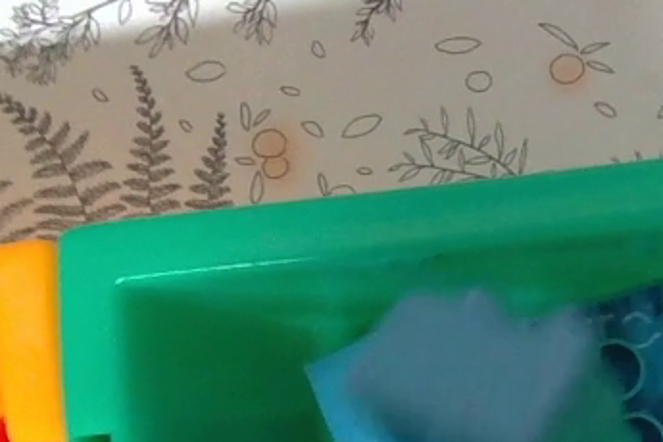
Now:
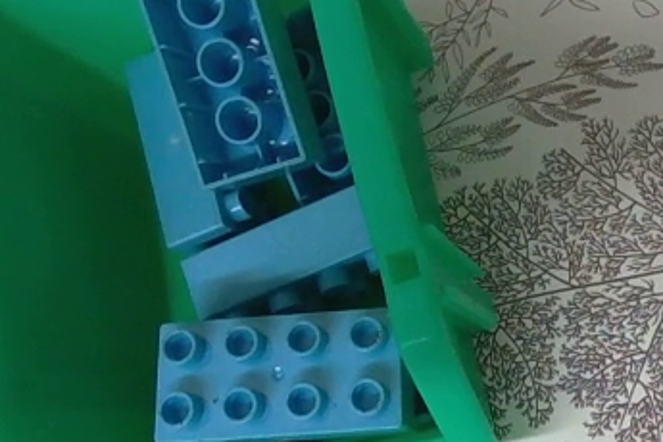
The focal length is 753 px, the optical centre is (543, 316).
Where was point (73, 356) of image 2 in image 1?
out of view
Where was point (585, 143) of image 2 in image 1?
out of view
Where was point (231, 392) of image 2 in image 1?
out of view
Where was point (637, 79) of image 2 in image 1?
out of view
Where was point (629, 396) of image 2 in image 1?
out of view
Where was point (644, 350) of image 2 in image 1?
out of view
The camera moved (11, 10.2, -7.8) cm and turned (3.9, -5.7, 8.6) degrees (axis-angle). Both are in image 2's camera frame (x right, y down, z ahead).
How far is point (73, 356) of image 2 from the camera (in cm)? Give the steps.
Same point in image 1: out of view, so can't triangulate
Depth: about 20.4 cm
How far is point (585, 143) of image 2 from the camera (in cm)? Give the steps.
Same point in image 1: out of view, so can't triangulate
Depth: about 23.7 cm
